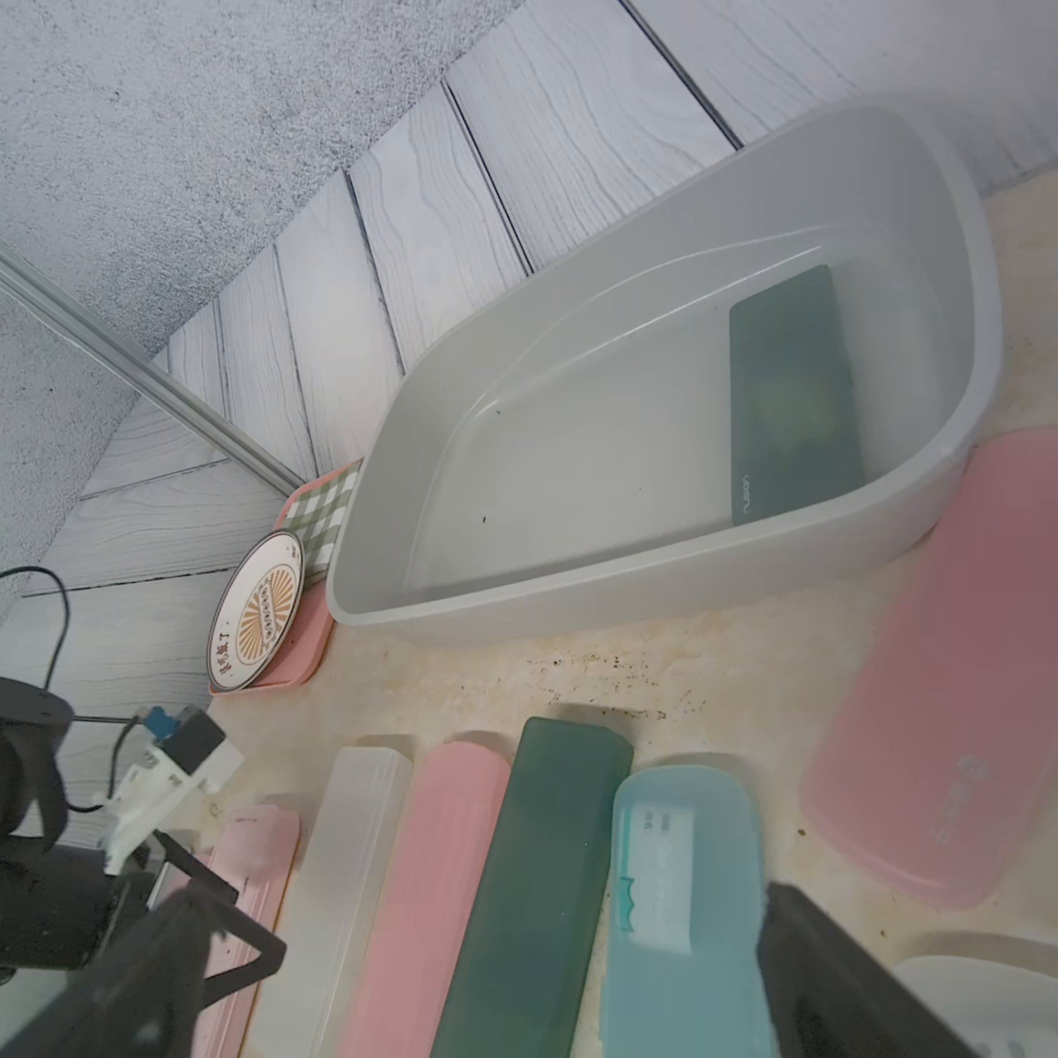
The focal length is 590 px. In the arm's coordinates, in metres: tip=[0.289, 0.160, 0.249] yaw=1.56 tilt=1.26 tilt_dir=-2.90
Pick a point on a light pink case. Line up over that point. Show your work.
Light pink case: pixel (942, 751)
Spot straight below the gripper: (853, 1022)
Offset right in the image ~ 0.069 m
Offset up in the image ~ 0.085 m
Image right, in the arm's axes = (cos(yaw), sin(yaw)) = (cos(1.56), sin(1.56)) = (0.011, 1.000)
Image up, in the arm's axes = (-sin(yaw), cos(yaw)) = (-1.000, 0.011)
Move = offset right * image right + offset up * image up = 0.069 * (0.011, 1.000) + 0.085 * (-1.000, 0.011) = (-0.084, 0.070) m
New position = tip + move = (0.289, 0.160) + (-0.084, 0.070) = (0.205, 0.230) m
Length of the move = sqrt((-0.084)**2 + 0.070**2) = 0.109 m
Lined up to begin with (within 0.02 m)? 0.109 >= 0.02, so no
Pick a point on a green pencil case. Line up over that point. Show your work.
Green pencil case: pixel (512, 1001)
Spot straight below the gripper: (853, 1022)
Offset right in the image ~ -0.153 m
Offset up in the image ~ 0.013 m
Image right, in the arm's axes = (cos(yaw), sin(yaw)) = (cos(1.56), sin(1.56)) = (0.011, 1.000)
Image up, in the arm's axes = (-sin(yaw), cos(yaw)) = (-1.000, 0.011)
Move = offset right * image right + offset up * image up = -0.153 * (0.011, 1.000) + 0.013 * (-1.000, 0.011) = (-0.015, -0.153) m
New position = tip + move = (0.289, 0.160) + (-0.015, -0.153) = (0.274, 0.007) m
Length of the move = sqrt((-0.015)**2 + (-0.153)**2) = 0.154 m
Lined up to begin with (within 0.02 m)? 0.154 >= 0.02, so no
